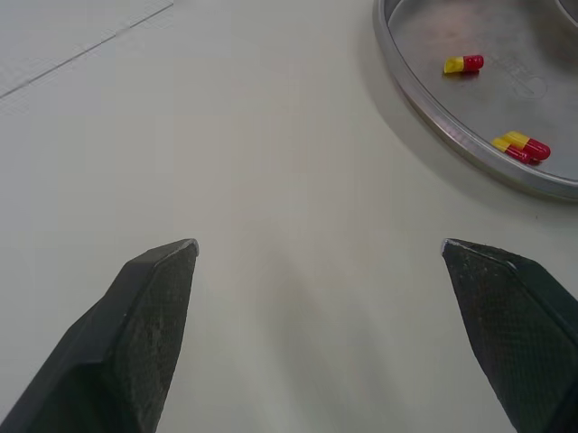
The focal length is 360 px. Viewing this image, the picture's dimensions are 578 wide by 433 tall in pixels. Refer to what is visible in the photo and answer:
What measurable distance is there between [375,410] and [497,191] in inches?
4.24

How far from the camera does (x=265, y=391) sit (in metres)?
0.14

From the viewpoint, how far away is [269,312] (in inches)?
6.09

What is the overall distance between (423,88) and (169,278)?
0.15m

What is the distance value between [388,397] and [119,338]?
11.1cm

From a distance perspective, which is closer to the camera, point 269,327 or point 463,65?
point 269,327

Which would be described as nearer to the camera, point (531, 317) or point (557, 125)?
point (531, 317)

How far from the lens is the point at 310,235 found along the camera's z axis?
0.542 feet

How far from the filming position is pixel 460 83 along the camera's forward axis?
185mm

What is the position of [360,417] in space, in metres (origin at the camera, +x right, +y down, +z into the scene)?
(0.025, 0.076, 0.134)

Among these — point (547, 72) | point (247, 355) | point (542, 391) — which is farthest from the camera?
point (547, 72)

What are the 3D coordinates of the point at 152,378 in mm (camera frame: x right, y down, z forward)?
(-27, 31, 67)

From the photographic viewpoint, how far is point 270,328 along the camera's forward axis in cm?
15.2

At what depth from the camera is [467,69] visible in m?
0.19

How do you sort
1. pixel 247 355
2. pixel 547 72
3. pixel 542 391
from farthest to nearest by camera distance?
pixel 547 72
pixel 247 355
pixel 542 391

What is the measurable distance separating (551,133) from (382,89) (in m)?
0.08

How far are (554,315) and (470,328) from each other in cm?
2.9

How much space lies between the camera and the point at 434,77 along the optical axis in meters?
0.19

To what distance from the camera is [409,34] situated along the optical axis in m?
0.20

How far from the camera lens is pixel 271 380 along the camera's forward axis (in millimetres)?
144

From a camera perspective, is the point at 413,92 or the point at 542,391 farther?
the point at 413,92

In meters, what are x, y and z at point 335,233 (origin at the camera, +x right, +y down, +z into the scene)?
(0.019, 0.007, 0.164)

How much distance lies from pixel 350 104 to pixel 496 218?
92 millimetres
